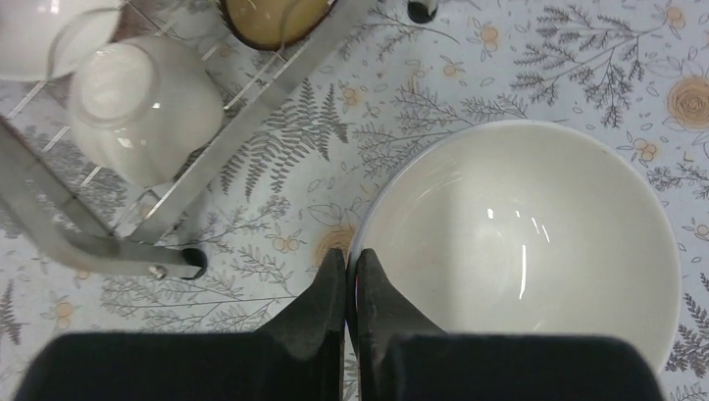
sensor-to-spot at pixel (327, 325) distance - 8.1 centimeters
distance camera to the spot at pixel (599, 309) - 15.7 centimeters
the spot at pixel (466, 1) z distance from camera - 33.2 centimeters
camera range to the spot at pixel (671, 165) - 30.0 centimeters
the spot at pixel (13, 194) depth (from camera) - 13.2 centimeters
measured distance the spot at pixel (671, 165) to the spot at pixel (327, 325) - 32.3 centimeters
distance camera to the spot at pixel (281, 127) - 32.5 centimeters
